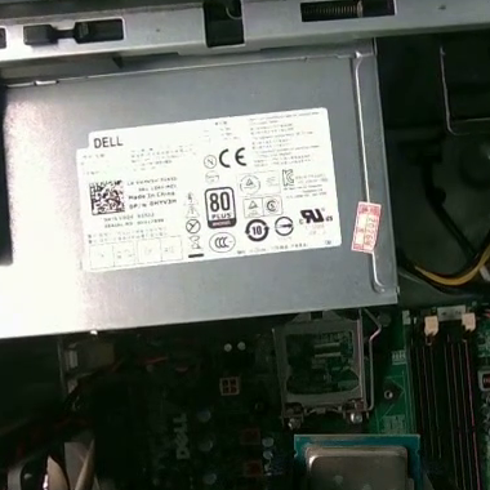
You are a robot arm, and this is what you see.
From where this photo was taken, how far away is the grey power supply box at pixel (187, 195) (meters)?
0.154 m
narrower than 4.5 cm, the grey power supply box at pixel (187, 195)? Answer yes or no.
No
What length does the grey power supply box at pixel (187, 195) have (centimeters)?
11.5 cm
